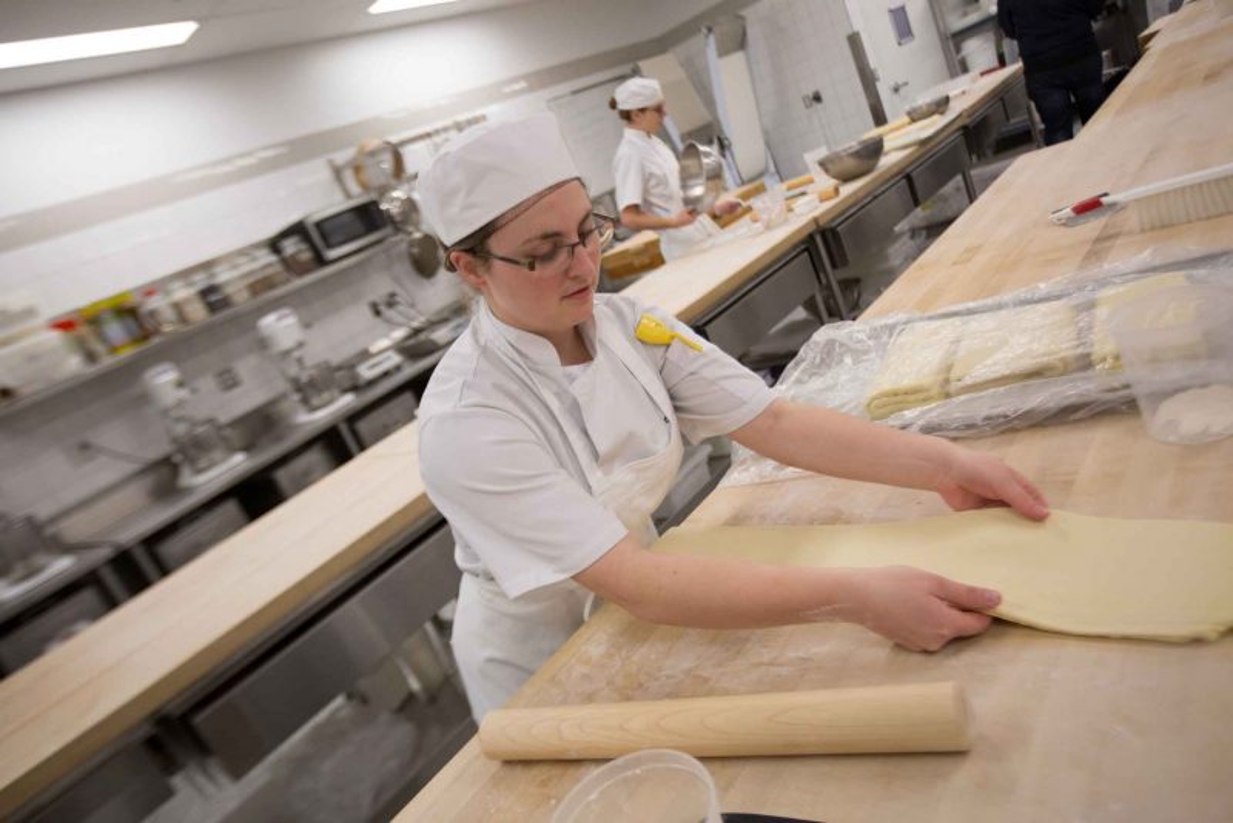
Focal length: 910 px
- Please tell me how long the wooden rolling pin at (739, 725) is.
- The maximum extent of the wooden rolling pin at (739, 725) is roughly 44.8 cm.
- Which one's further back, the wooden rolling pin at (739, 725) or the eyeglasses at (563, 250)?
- In this photo, of the wooden rolling pin at (739, 725) and the eyeglasses at (563, 250), the more distant one is the eyeglasses.
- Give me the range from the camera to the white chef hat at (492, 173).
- Seen from the camera, the white chef hat at (492, 173) lies at a depth of 112.4 cm.
